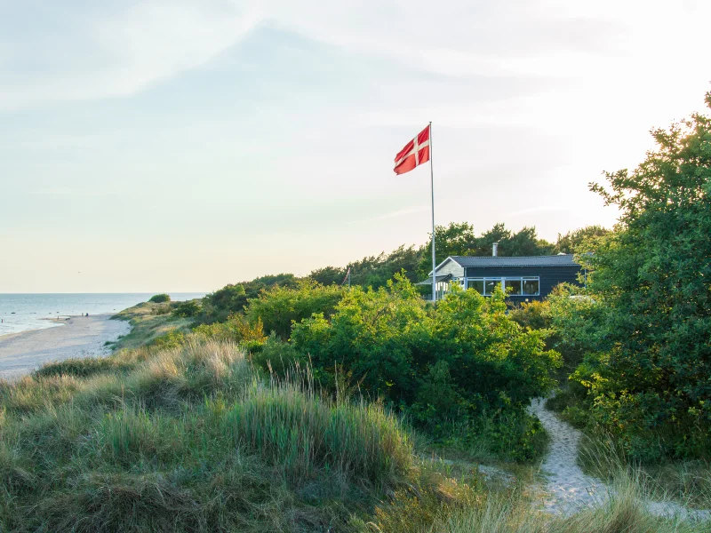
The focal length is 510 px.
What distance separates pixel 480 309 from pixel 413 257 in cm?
5427

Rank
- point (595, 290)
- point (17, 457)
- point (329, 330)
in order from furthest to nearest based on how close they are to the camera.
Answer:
1. point (329, 330)
2. point (595, 290)
3. point (17, 457)

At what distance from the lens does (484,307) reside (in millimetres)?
10414

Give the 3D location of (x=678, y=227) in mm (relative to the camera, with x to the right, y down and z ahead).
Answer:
(4633, -554, 7297)

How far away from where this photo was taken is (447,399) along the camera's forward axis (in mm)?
8602

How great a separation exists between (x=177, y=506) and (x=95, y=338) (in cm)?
3847

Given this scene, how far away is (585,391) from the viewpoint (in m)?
11.6

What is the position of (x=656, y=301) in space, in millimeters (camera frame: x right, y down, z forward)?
(4338, 506, 7336)

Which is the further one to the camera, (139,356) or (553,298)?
(139,356)

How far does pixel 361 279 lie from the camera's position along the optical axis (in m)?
56.9

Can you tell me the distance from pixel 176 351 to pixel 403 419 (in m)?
6.56

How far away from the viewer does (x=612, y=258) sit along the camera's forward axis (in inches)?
321

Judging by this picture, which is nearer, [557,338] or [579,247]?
[579,247]

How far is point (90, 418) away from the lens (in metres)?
7.43

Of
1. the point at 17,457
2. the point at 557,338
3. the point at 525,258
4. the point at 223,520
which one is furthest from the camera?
the point at 525,258

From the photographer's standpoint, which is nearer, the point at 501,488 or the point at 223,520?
the point at 223,520

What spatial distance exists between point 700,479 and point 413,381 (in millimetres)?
4412

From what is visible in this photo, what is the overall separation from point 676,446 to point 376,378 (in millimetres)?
4621

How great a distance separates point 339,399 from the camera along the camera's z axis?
7.05m

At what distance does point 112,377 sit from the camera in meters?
10.3

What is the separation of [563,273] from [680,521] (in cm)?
3234

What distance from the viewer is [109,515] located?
4.70m

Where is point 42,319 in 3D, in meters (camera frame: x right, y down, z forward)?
(-40.79, 6.89, 66.25)
